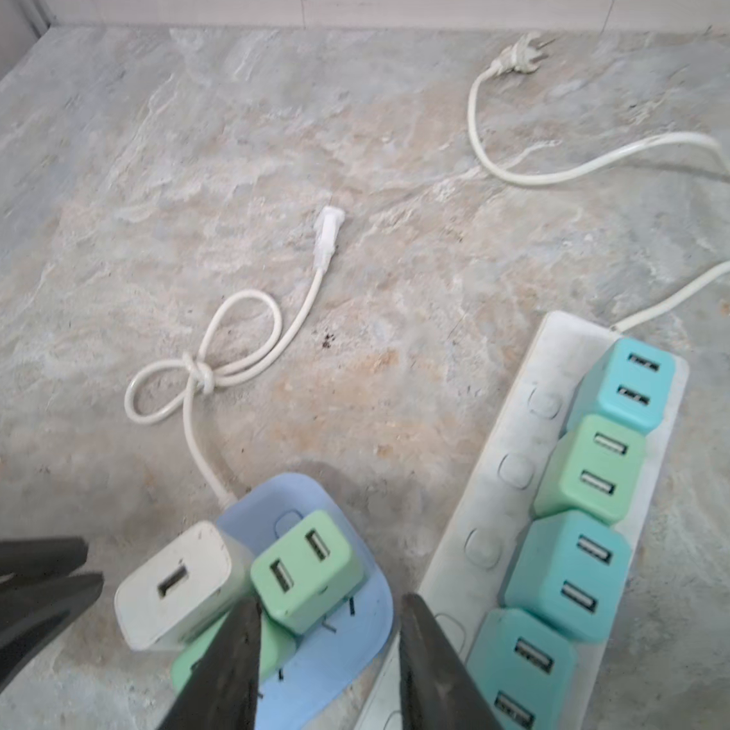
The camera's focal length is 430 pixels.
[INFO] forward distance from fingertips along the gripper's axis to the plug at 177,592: 4.9cm.
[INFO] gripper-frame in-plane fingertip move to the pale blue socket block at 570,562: 9.2cm to the right and 4.5cm down.
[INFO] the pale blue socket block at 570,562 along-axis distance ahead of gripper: 5.3cm.
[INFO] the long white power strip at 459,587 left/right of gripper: Right.
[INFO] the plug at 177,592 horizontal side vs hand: Left.
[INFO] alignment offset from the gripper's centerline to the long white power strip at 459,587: 6.4cm to the right and 9.0cm down.
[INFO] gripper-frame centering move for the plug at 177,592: 5.7cm to the left and 5.7cm down.
